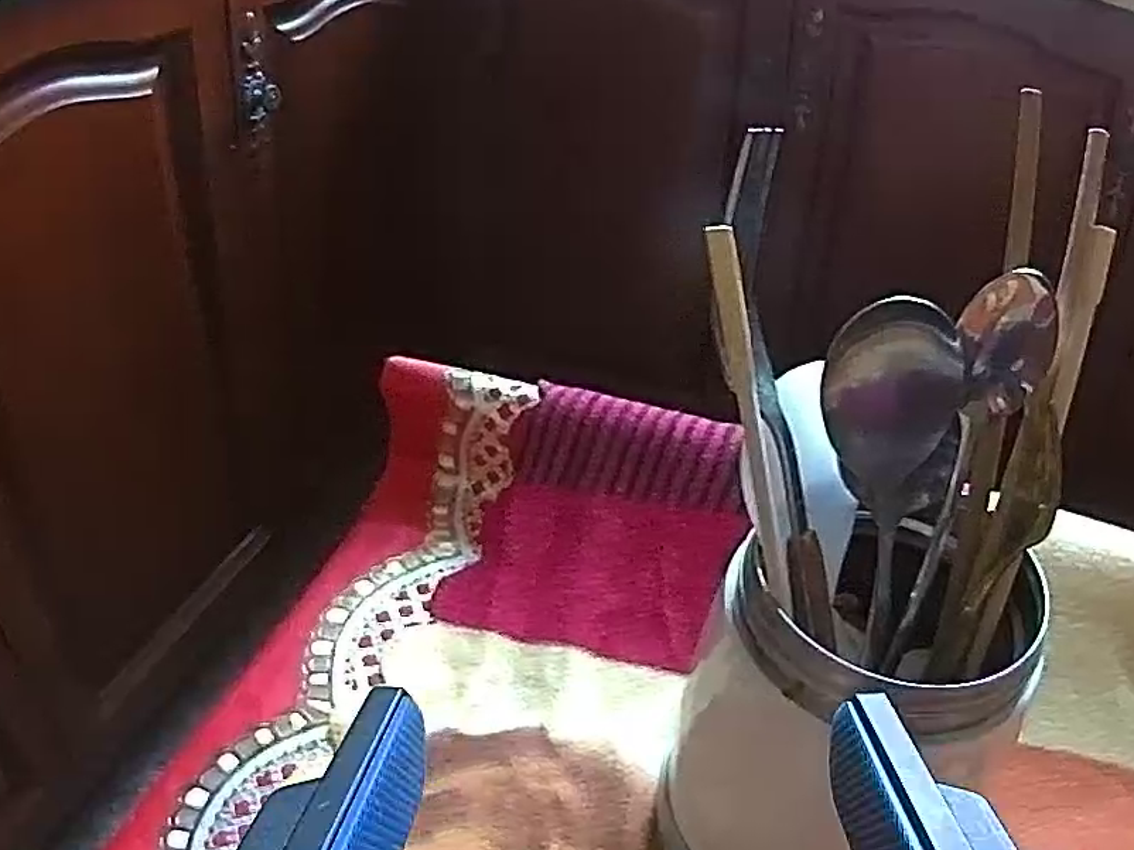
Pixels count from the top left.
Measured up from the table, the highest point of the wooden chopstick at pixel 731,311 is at 20.3 centimeters.
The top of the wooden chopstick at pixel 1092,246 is 20.3 centimeters above the table.
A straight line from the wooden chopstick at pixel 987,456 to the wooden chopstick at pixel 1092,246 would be 6.4 centimeters long.
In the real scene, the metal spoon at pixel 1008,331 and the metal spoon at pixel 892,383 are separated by 3.4 centimeters, point to point.
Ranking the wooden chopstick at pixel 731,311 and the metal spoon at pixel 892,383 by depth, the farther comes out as the metal spoon.
